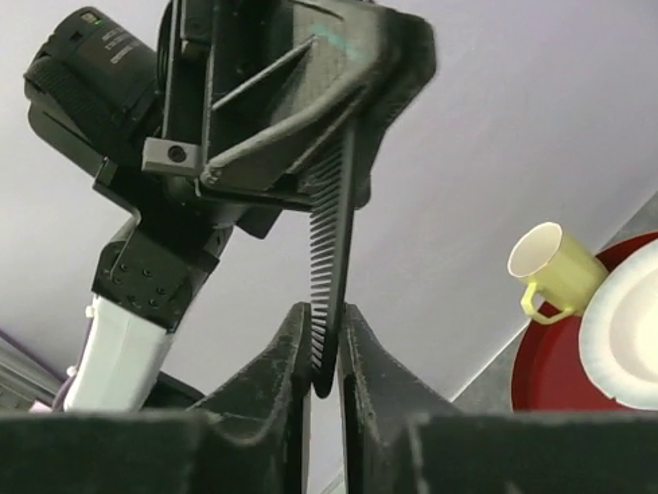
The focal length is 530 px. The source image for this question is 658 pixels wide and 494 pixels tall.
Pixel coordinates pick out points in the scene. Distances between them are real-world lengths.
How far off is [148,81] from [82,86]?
2.9 cm

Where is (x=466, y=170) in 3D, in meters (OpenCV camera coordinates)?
(0.198, -0.111, 0.756)

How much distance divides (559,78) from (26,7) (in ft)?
2.318

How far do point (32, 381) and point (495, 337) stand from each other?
74.8 cm

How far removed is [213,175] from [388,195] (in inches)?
24.29

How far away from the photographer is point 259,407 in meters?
0.081

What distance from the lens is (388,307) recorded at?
2.731 feet

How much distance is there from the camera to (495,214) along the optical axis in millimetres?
781

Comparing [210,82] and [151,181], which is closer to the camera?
[210,82]

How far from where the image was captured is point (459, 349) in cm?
86.2

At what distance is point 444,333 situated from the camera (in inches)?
33.46

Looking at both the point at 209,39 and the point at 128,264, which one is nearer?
the point at 209,39

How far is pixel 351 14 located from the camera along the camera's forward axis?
0.119 meters

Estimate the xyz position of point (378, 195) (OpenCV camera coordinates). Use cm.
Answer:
(7.3, -7.5, 76.8)

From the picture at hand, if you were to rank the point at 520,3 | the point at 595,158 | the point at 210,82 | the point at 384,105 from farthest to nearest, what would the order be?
the point at 595,158 > the point at 520,3 > the point at 210,82 > the point at 384,105

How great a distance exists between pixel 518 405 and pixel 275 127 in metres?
0.614

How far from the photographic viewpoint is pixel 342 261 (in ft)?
0.426

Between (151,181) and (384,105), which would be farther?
(151,181)

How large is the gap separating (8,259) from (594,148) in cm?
87.9

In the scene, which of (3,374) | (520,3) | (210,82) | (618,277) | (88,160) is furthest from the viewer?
(3,374)

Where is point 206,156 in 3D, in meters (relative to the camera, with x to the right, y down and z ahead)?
(-0.039, -0.029, 0.168)

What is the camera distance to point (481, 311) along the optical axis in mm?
838

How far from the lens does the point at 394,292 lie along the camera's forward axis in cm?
82.4
